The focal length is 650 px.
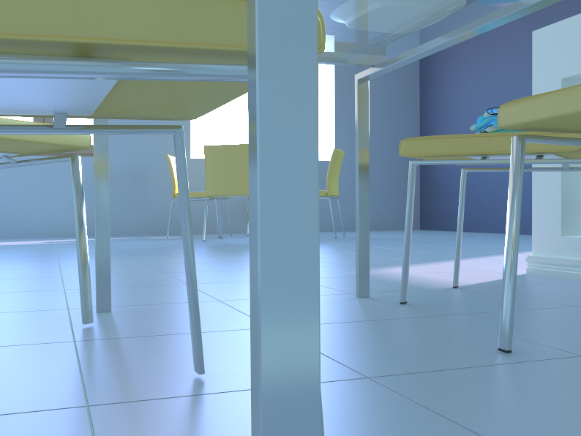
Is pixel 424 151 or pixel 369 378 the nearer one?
pixel 369 378

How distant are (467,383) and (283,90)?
0.61 metres

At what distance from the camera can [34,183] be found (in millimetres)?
5562

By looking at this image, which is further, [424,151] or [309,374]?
[424,151]

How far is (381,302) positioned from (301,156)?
125 centimetres

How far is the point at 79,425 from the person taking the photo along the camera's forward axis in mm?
655

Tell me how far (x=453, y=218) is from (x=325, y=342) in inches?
217

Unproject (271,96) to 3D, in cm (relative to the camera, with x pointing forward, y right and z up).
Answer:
(31, -1, 6)

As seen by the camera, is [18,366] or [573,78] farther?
[573,78]

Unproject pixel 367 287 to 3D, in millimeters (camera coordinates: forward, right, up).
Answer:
(1622, 192, -174)

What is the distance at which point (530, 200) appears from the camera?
536 centimetres

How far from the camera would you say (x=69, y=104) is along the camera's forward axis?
675 mm

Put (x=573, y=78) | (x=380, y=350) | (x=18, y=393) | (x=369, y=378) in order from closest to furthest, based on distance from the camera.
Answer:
(x=18, y=393) → (x=369, y=378) → (x=380, y=350) → (x=573, y=78)

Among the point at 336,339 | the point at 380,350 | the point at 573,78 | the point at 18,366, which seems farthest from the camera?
the point at 573,78

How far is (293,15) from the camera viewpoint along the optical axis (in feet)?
1.03

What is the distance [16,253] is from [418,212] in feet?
14.7

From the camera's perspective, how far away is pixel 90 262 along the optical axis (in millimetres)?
2766

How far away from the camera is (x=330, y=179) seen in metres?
5.11

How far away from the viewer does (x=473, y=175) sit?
6063 millimetres

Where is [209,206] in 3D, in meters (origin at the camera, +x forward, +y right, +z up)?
(6.11, -0.76, 0.11)

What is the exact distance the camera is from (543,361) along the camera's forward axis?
936 mm

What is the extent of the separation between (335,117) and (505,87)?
1.67m

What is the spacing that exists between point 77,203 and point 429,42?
0.76 metres
